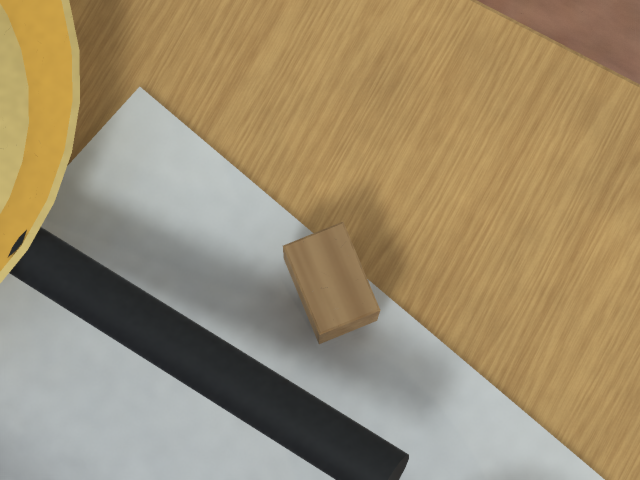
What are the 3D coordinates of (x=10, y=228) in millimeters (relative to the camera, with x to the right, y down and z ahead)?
(-124, -5, 657)

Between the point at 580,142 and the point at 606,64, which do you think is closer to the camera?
the point at 580,142

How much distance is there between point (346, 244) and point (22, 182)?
0.14 m

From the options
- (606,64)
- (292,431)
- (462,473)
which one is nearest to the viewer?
(292,431)

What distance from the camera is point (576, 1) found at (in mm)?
979

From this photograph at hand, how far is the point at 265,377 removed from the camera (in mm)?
609

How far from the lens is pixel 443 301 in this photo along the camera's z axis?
678mm

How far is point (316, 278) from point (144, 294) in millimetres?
67

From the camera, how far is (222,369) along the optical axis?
610 millimetres

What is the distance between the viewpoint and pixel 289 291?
2.215 ft

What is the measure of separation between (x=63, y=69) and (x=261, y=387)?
154 mm

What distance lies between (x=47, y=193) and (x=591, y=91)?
9.10 inches

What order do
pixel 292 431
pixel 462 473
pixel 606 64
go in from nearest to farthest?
pixel 292 431, pixel 462 473, pixel 606 64

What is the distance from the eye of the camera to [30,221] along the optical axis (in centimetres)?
64.1

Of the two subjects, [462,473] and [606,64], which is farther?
[606,64]

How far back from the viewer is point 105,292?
2.051 ft

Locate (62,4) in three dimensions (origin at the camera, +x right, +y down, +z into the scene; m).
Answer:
(-0.102, -0.093, 0.652)

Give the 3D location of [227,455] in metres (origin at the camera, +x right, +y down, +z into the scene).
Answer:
(-0.037, 0.087, 0.663)

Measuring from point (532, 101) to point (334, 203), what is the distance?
0.09 metres

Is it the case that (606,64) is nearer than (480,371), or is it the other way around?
(480,371)

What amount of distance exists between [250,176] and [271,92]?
0.122 ft

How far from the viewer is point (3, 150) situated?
0.68 metres

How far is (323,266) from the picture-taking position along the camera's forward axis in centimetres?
64.3
